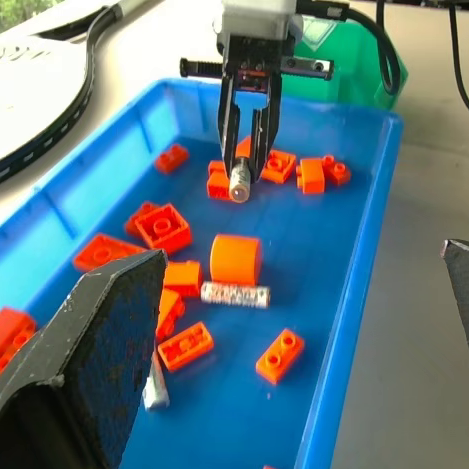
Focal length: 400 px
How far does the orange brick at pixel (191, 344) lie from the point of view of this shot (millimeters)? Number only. 241
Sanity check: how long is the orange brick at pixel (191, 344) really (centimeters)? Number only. 3.1
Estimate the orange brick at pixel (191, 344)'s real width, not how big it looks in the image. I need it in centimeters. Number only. 1.8
